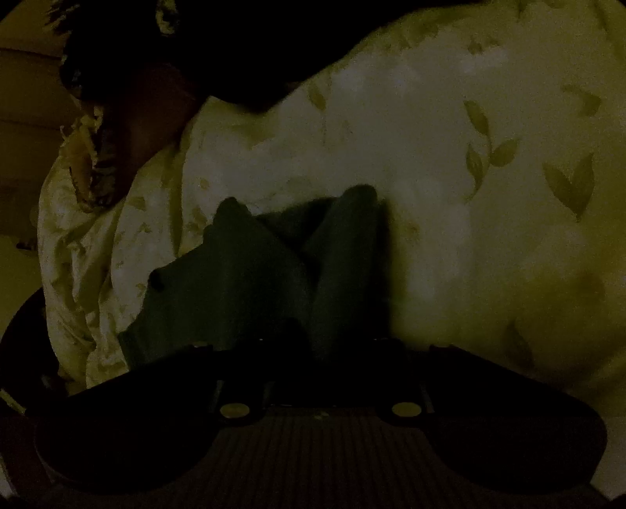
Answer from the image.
Q1. For this image, determine the depth of the green garment located at (274, 282). Use a full sentence.
A1. The camera is separated from the green garment located at (274, 282) by 151 mm.

Q2. Where along the depth axis is the reddish-brown cloth located at (149, 118), counting from the camera? Use a full sentence.
A2. The reddish-brown cloth located at (149, 118) has a depth from the camera of 330 mm.

Q3. Roughly how far is the reddish-brown cloth located at (149, 118) from the green garment located at (274, 282) in the actual scene? Use a full sentence.
A3. The reddish-brown cloth located at (149, 118) and the green garment located at (274, 282) are 355 mm apart.

